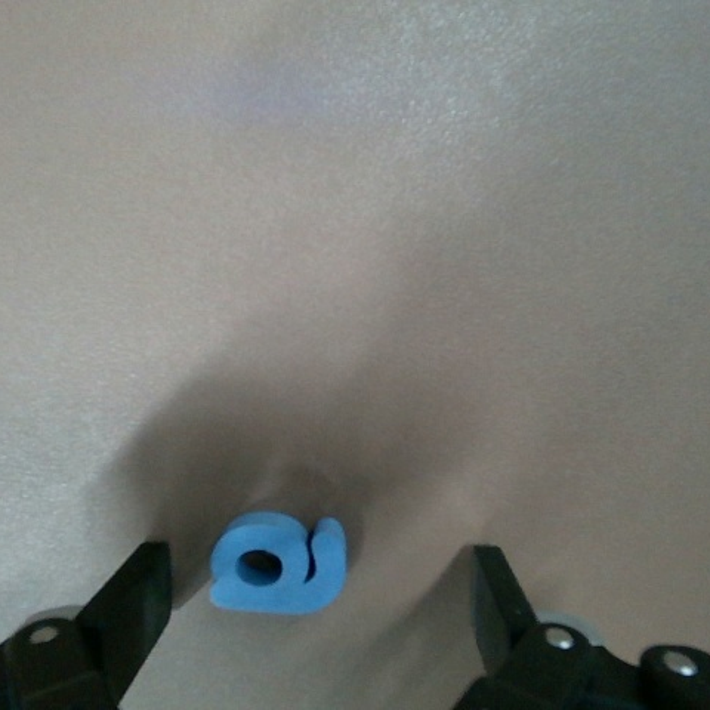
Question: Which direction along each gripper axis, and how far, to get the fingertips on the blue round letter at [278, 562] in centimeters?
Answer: left: 0.9, then up: 1.2, then back: 1.7

